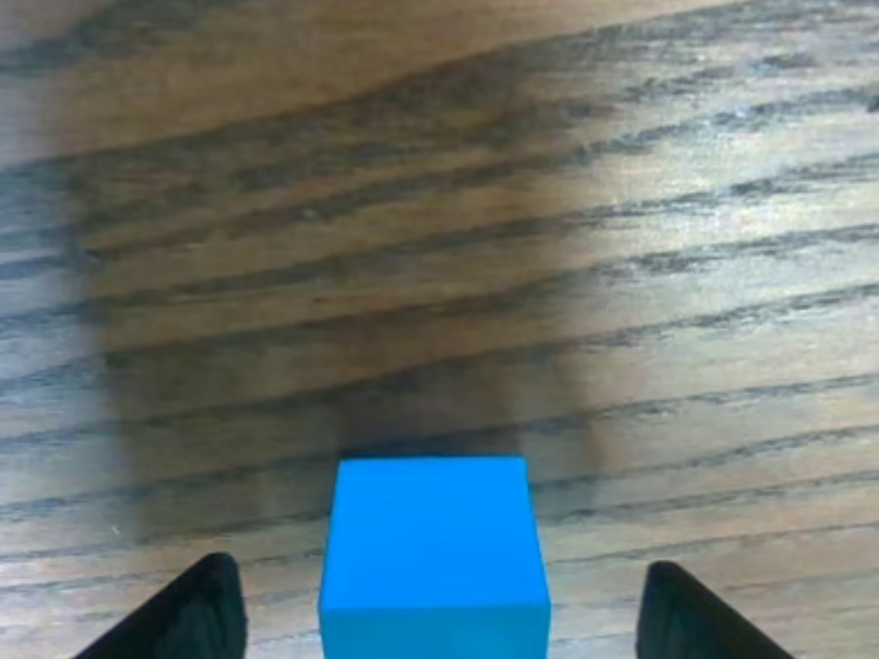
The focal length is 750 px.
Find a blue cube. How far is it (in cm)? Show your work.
Position in the image: (432, 600)
Opposite edges: (319, 603), (546, 598)
Span in the image = √((546 − 319)² + (603 − 598)²) = 227 px
Actual span ≈ 2.4 cm
Distance = focal length × actual span ÷ span in the image = 750 × 2.4 ÷ 227 = 7.9 cm
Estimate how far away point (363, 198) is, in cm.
8.5
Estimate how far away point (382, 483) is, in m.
0.097
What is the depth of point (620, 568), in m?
0.114
